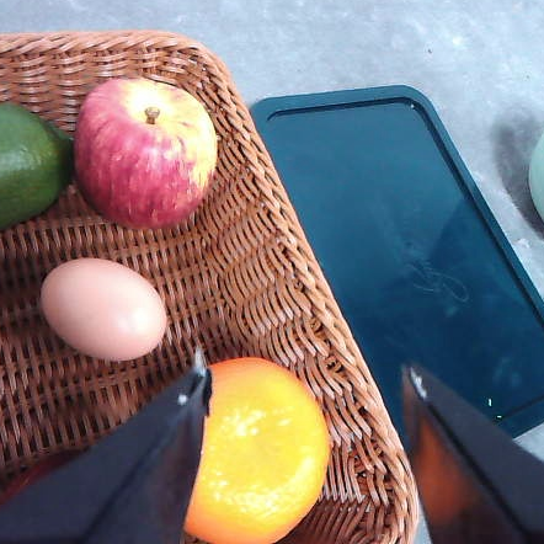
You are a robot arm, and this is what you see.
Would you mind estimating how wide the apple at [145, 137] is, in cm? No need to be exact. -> 7cm.
